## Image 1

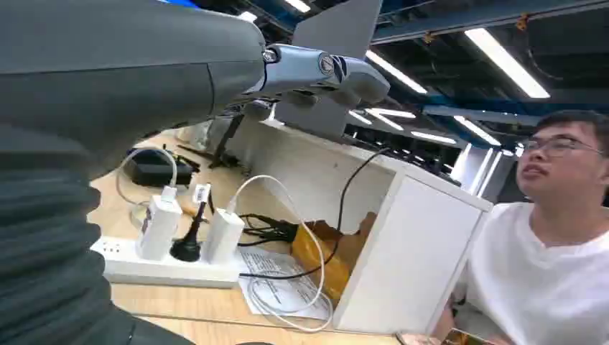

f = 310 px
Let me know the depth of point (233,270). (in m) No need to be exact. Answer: 0.45
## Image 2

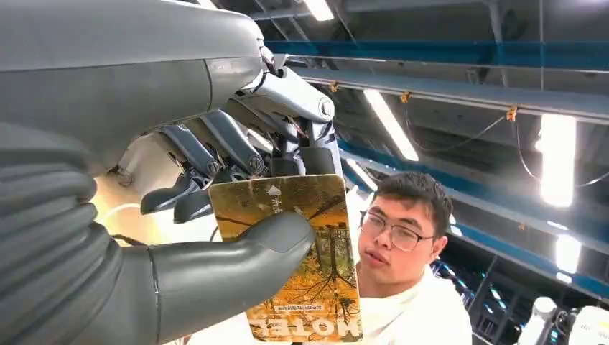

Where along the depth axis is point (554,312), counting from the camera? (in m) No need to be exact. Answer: 1.61
